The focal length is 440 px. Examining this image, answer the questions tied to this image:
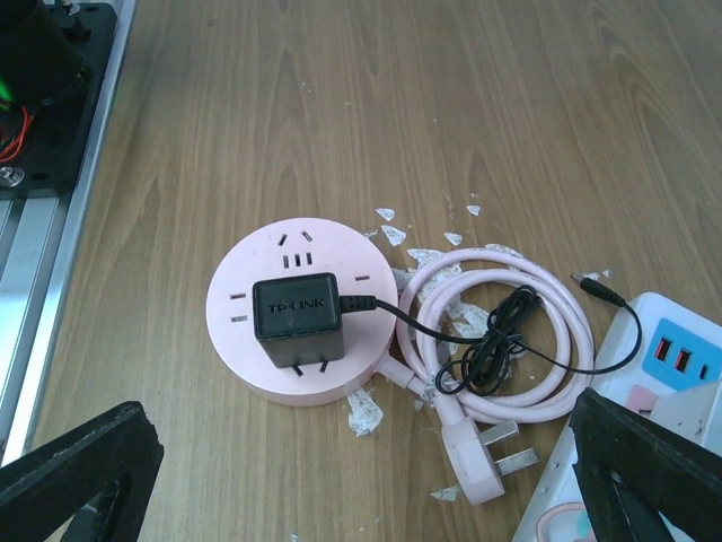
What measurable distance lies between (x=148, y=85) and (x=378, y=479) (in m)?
0.33

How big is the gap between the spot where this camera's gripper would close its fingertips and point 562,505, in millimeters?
133

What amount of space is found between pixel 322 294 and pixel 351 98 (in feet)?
0.70

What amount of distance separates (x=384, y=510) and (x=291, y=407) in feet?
0.23

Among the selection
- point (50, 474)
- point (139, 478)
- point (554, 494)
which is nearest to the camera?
point (50, 474)

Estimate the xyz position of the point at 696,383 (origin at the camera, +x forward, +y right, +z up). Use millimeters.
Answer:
(212, 162, -54)

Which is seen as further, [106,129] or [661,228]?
[106,129]

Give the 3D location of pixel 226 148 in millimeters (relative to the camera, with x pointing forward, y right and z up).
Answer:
(315, -98, 89)

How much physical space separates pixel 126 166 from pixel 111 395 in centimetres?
16.0

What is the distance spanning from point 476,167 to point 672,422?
0.632ft

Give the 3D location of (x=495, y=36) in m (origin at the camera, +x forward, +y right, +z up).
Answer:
(0.375, 0.114, 0.202)

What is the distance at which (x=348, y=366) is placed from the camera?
21.6 centimetres

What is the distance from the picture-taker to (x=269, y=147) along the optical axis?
0.32 meters

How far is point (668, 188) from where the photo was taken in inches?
11.98

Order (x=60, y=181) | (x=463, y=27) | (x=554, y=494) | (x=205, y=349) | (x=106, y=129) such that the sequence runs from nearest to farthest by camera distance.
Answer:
(x=554, y=494) → (x=205, y=349) → (x=60, y=181) → (x=106, y=129) → (x=463, y=27)

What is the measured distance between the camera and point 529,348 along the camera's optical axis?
23.6 centimetres

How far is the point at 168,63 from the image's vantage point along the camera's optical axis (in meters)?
0.35

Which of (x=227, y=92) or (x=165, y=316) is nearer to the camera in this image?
(x=165, y=316)

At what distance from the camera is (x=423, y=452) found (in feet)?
0.74

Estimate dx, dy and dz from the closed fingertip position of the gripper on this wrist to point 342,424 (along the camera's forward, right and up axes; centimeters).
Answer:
(13.5, -1.1, -4.6)

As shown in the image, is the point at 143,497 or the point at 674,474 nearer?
the point at 674,474

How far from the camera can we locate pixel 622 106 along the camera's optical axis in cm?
34.0

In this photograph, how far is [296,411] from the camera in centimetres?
23.3

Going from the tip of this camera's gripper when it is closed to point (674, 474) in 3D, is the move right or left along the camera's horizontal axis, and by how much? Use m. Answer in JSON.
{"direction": "right", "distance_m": 0.045}

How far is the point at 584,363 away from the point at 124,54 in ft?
1.34

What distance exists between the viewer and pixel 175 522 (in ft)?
0.69

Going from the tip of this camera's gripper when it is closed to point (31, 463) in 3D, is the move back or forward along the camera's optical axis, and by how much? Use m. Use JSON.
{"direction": "back", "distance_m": 0.031}
